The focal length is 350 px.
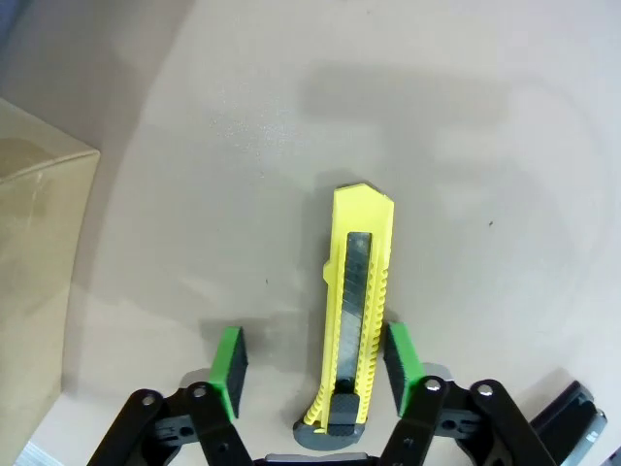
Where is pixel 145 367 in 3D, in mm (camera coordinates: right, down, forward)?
(-90, 69, 167)

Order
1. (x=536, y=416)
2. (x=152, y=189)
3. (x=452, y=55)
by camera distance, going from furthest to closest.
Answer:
(x=536, y=416)
(x=152, y=189)
(x=452, y=55)

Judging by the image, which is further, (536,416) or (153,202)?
(536,416)

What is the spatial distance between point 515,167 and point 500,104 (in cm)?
2.6

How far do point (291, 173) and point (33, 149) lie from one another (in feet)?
0.327

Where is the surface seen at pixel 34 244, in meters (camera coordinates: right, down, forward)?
(-0.106, 0.002, 0.105)

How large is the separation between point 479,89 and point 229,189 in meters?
0.104

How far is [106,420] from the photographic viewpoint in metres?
0.189

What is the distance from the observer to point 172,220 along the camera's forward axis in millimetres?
137

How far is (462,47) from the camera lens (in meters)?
0.109

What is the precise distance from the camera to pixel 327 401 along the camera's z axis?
158mm

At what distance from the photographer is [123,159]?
128 mm

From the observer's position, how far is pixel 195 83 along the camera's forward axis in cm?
11.7

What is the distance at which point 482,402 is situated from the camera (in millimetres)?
97

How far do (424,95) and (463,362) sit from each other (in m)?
0.127

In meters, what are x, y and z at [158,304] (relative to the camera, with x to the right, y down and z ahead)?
(-0.071, 0.030, 0.152)

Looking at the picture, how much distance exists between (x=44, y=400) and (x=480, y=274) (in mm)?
256

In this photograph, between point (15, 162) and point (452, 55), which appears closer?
point (15, 162)

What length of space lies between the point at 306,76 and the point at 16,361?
17.7 centimetres

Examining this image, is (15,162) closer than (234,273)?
Yes

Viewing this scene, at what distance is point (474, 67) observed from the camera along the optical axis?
0.364ft

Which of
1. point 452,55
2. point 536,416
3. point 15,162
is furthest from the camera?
point 536,416

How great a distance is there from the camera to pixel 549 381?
6.49 inches
